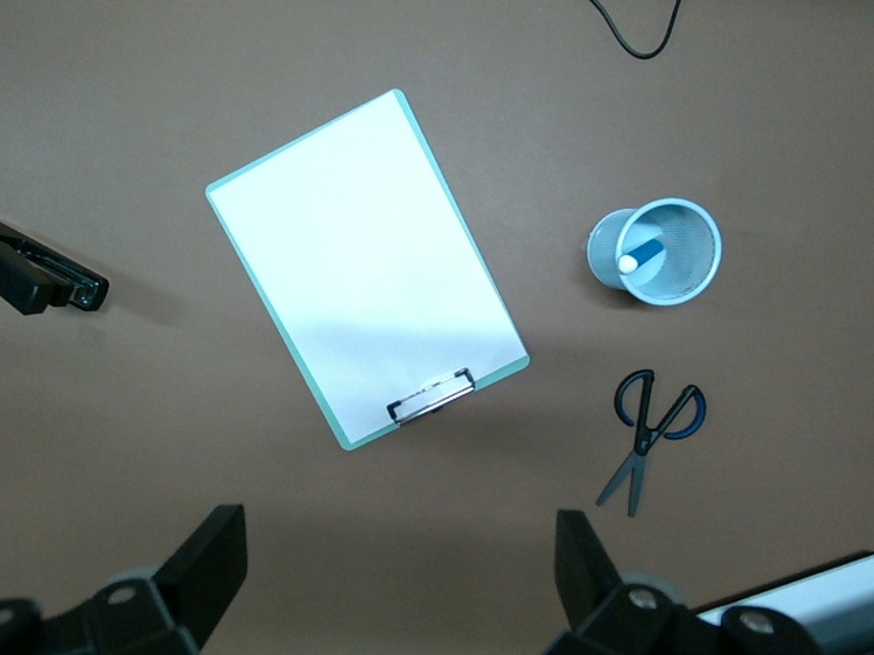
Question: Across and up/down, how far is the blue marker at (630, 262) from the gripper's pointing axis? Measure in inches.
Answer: 6.6 in right; 3.3 in up.

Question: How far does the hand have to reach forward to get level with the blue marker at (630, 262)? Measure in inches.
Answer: About 10.7 in.

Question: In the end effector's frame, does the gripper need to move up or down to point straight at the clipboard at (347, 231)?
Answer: Up.

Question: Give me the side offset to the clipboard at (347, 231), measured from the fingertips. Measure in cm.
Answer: 8.0 cm left.

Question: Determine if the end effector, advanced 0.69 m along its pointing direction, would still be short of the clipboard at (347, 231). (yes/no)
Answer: No.

